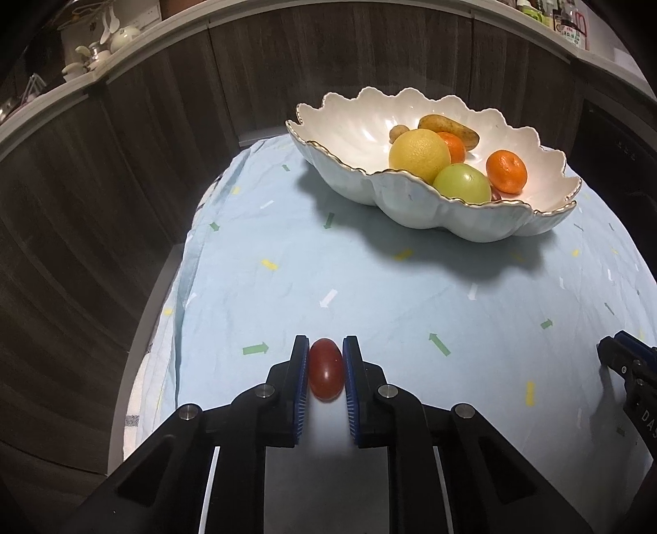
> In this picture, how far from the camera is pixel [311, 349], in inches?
4.7 inches
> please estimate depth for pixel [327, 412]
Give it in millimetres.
110 millimetres
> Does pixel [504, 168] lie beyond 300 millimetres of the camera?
no
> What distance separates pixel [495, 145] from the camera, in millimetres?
231 millimetres
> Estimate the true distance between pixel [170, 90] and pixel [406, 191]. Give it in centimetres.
66.2 centimetres
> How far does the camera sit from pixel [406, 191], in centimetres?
12.1 centimetres
